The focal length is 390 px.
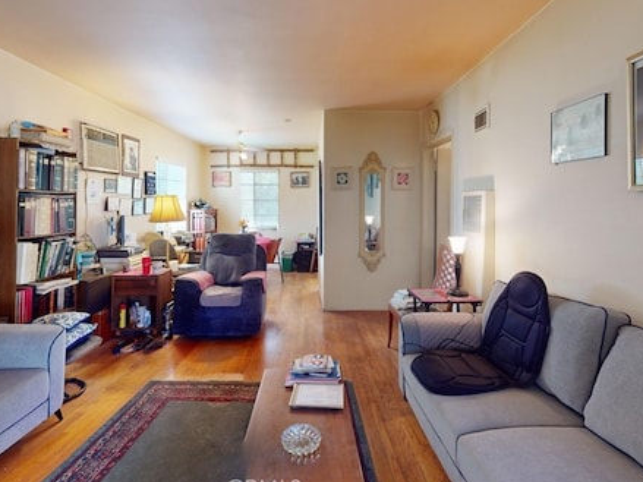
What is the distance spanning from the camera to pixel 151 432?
2.28 m

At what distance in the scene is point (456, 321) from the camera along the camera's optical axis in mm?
2480

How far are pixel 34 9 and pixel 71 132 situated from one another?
1677 millimetres

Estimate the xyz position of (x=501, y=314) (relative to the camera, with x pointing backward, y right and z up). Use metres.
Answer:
(-2.26, 1.04, -0.42)

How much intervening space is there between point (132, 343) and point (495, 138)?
12.3 feet

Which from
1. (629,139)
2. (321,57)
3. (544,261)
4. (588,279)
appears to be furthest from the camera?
(321,57)

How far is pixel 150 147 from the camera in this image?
222 inches

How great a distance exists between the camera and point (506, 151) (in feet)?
9.81

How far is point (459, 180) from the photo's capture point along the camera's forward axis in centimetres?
393

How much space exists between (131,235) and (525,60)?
15.2ft

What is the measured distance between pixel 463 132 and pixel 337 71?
1.36m

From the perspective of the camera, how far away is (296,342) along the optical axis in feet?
12.7

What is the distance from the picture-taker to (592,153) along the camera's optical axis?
6.75ft

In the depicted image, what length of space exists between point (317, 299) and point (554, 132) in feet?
12.9

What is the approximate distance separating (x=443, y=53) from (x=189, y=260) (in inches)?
186

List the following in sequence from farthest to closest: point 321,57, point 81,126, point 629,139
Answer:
1. point 81,126
2. point 321,57
3. point 629,139

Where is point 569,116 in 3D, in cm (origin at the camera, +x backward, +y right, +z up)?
(-223, 141, 71)

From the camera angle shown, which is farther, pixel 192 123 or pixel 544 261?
pixel 192 123

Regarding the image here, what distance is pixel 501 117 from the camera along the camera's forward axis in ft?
10.0

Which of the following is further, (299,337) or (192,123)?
(192,123)

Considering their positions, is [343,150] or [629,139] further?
[343,150]

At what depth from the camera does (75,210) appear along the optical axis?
3.51 meters

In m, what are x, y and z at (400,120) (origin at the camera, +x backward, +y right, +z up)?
(-4.97, 1.01, 1.53)
